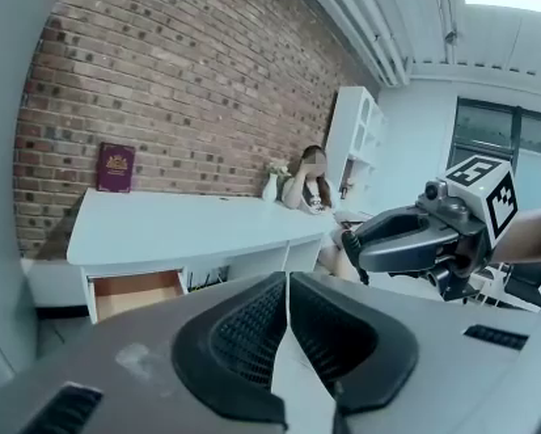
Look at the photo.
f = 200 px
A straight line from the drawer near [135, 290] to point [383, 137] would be 2.7 m long.
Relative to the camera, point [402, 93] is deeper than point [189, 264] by 1.5 m.
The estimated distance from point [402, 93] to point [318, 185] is 2.1 m.
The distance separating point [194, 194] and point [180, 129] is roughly 0.4 m.
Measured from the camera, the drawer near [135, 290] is 0.6 m away.
